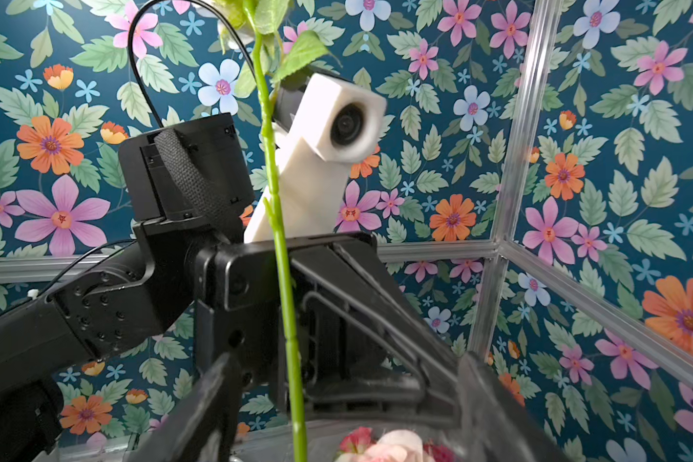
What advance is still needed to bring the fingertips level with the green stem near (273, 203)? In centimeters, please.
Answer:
6.7 centimeters.
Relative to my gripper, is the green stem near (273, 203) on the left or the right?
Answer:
Left.
